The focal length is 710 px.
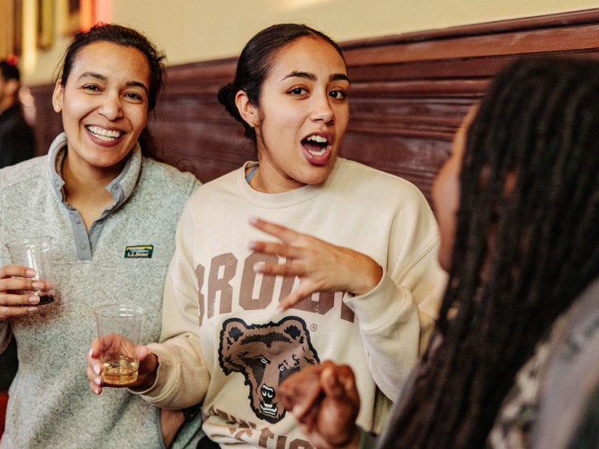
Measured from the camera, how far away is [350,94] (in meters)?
2.38

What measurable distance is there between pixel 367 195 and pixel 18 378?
3.30 ft

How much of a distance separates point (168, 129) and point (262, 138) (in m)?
2.49

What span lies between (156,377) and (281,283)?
34 centimetres

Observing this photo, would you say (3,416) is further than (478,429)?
Yes

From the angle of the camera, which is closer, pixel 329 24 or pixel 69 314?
pixel 69 314

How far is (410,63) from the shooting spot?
2099mm

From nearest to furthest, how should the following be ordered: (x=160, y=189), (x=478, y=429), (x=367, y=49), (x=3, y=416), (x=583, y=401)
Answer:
(x=583, y=401)
(x=478, y=429)
(x=160, y=189)
(x=367, y=49)
(x=3, y=416)

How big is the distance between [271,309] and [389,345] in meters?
0.32

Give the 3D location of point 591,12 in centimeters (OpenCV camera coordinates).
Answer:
(63, -46, 154)

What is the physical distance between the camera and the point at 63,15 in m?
6.20

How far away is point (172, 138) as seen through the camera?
13.2 ft

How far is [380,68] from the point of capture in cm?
223

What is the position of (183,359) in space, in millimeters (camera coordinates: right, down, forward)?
(-265, 310, 1610)

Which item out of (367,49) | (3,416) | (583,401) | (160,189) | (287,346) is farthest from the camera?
(3,416)

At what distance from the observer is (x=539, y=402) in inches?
30.7

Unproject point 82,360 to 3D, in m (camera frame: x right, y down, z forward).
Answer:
(-0.53, 0.33, 1.71)

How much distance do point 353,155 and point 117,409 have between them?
1.15 meters

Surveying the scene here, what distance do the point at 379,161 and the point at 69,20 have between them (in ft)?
14.9

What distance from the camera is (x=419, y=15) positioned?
2104mm

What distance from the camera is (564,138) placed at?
0.84 m

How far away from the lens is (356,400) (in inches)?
42.6

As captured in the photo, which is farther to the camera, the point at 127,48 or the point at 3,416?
the point at 3,416
